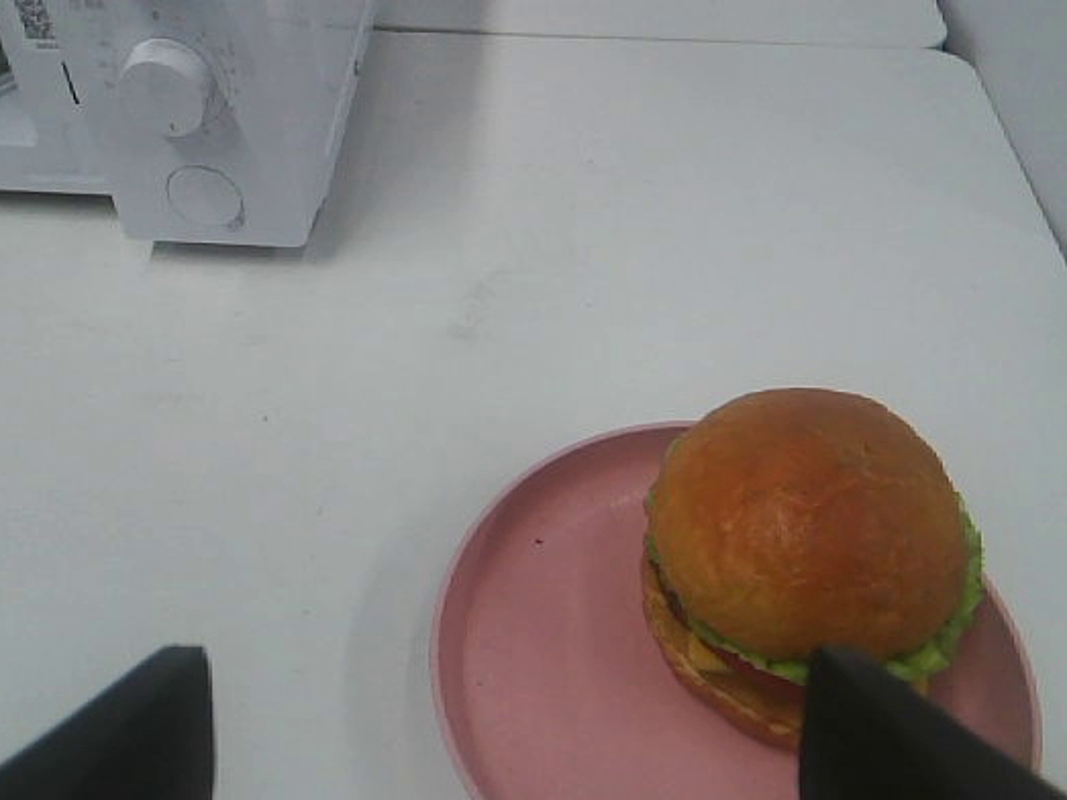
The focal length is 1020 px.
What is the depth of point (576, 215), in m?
0.562
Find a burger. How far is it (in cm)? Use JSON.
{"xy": [808, 558], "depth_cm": 29.4}
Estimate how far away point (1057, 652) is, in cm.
38.9
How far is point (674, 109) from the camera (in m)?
0.631
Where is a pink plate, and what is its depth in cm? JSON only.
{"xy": [553, 692], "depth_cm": 37.1}
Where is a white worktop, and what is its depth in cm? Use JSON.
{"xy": [268, 472], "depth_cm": 44.1}
